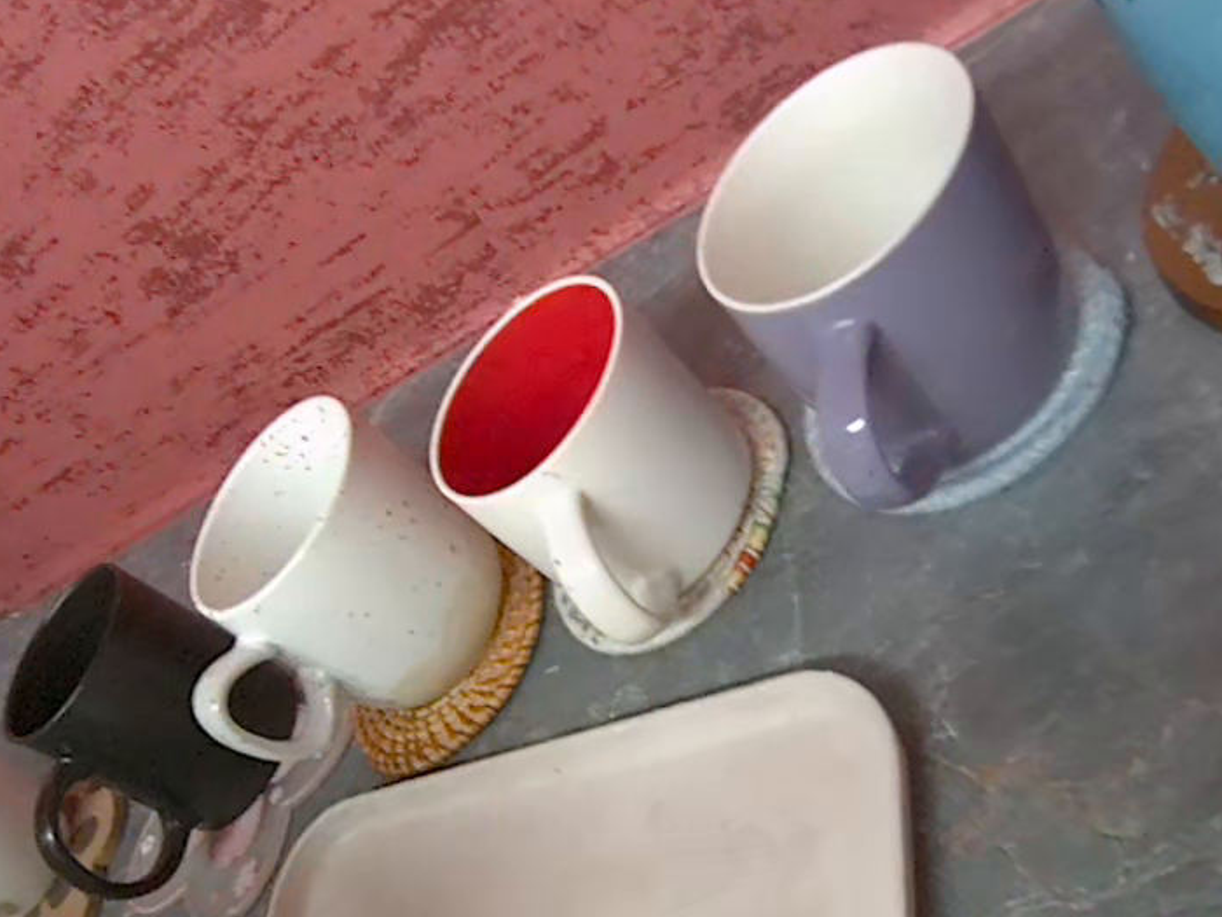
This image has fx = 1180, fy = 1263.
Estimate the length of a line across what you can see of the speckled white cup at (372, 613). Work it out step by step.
Physical size ≈ 12.3 cm
Opposite edges: (220, 486), (455, 683)
Size in the image = √((455 - 220)² + (683 - 486)²) = 307 px
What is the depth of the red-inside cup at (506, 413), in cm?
38.5
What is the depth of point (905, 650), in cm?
35.1
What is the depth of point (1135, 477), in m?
0.329
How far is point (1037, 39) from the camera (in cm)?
44.4
